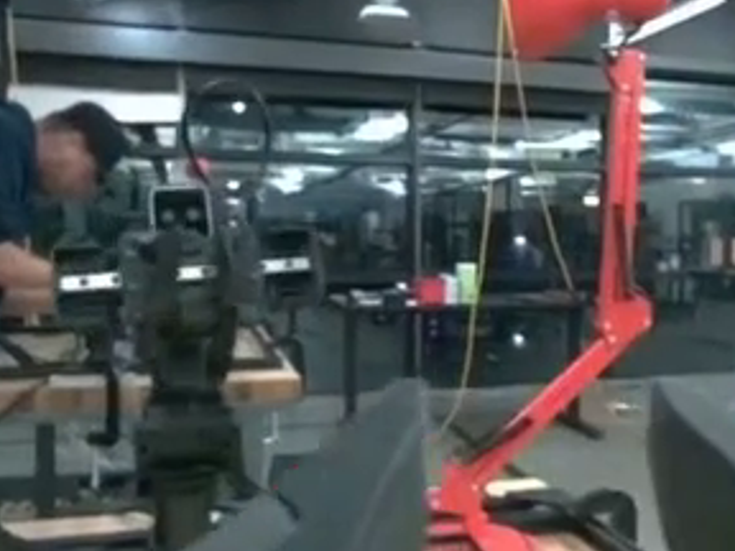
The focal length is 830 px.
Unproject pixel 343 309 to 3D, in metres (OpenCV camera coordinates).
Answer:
(-0.116, 0.194, 4.755)

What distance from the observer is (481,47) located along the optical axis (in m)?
4.98

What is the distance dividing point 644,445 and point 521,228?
1.51m

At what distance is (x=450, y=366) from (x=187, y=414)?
4164 mm

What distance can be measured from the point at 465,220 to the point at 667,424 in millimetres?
4881

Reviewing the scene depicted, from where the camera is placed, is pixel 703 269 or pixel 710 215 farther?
pixel 710 215

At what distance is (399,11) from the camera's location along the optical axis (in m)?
4.81

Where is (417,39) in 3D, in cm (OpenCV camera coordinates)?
(31.0, -140.1, 494.4)

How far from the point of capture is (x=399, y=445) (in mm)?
83

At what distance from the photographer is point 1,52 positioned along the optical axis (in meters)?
3.74

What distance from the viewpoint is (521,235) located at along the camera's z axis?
195.10 inches

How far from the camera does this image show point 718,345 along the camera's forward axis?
4.88 m

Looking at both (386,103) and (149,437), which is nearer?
(149,437)

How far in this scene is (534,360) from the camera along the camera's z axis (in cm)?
495.6

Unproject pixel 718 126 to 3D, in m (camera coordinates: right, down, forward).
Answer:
(2.084, -0.888, 4.696)

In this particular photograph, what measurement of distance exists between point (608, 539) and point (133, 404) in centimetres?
113.9

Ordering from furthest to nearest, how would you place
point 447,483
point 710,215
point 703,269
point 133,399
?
point 710,215, point 703,269, point 133,399, point 447,483

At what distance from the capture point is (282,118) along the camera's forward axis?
4.88 metres

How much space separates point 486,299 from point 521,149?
3.142 ft

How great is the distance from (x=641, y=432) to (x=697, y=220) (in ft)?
4.29

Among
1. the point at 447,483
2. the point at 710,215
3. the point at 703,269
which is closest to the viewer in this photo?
the point at 447,483

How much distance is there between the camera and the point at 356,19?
492.6 centimetres

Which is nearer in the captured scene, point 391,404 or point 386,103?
point 391,404
